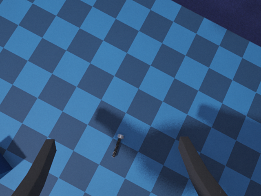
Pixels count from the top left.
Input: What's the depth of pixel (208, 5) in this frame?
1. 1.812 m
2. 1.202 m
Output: 2. 1.202 m
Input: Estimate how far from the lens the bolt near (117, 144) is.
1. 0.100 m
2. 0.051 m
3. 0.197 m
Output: 3. 0.197 m
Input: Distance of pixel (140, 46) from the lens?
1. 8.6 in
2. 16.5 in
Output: 1. 8.6 in
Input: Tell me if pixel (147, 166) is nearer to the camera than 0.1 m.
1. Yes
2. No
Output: 2. No
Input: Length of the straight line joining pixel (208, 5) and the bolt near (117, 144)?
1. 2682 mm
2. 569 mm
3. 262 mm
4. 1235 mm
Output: 4. 1235 mm
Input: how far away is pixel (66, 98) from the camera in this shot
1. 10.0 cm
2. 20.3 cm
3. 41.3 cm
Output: 2. 20.3 cm
